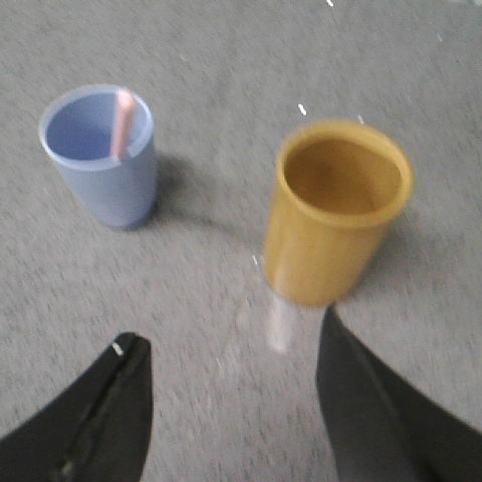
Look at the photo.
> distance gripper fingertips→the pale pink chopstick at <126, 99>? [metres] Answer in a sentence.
Measured at the fingertips, my distance to the pale pink chopstick at <126, 99> is 0.249 metres.
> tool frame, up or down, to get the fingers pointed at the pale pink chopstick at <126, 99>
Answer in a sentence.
For pointing at the pale pink chopstick at <126, 99>, the required vertical shift in the tool frame is up.
